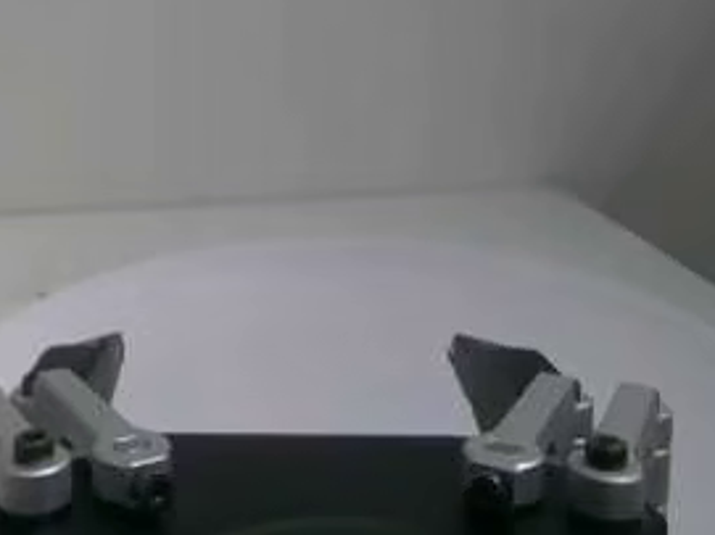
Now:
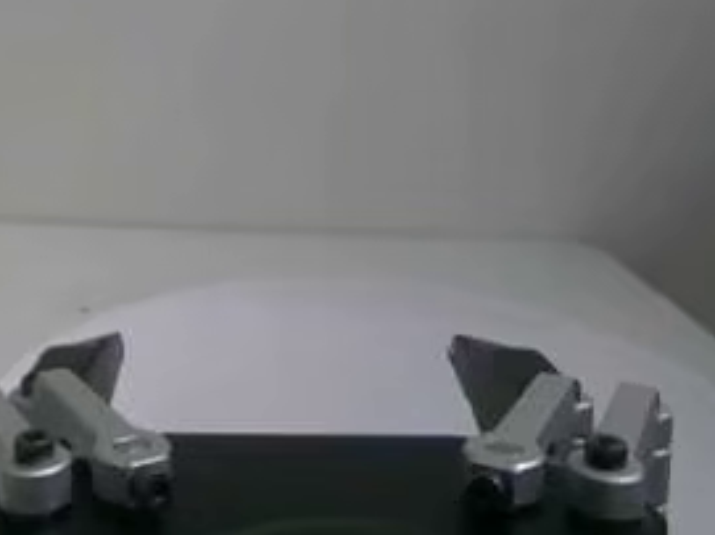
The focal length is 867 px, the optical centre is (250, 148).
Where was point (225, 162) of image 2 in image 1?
[180, 134]
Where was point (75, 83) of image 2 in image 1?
[19, 66]
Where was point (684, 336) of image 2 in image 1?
[651, 264]
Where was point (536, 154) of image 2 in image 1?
[493, 99]
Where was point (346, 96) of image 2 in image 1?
[297, 56]
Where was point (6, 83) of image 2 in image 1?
out of view
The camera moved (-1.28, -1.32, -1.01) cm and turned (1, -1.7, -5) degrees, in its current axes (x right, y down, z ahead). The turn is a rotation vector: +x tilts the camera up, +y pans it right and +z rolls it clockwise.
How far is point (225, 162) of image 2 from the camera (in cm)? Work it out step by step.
In image 1: (180, 134)
Lens distortion: small
With the camera's turn undone = (180, 134) rotated by (-1, 1.7, 5) degrees = (207, 144)
Parallax in x = 207 − 225 = -18 px
Pixels from centre = 207 − 250 = -43 px
Depth = (focal length × move right − pixels from centre × move ahead) / parallax = (867 × (-1.28) − (-43) × (-1.01)) / (-18) = (-1109.76 − 43.43) / (-18) = -1153.19 / (-18) = 64.1 cm
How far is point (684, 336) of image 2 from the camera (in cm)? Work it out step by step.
In image 1: (651, 264)
Lens distortion: small
With the camera's turn undone = (651, 264) rotated by (-1, 1.7, 5) degrees = (671, 317)
Parallax in y = 317 − 336 = -19 px
Pixels from centre = 317 − 148 = 169 px
Depth = (focal length × move down − pixels from centre × move ahead) / parallax = (867 × (-1.32) − 169 × (-1.01)) / (-19) = (-1144.44 − (-170.69)) / (-19) = -973.75 / (-19) = 51.2 cm
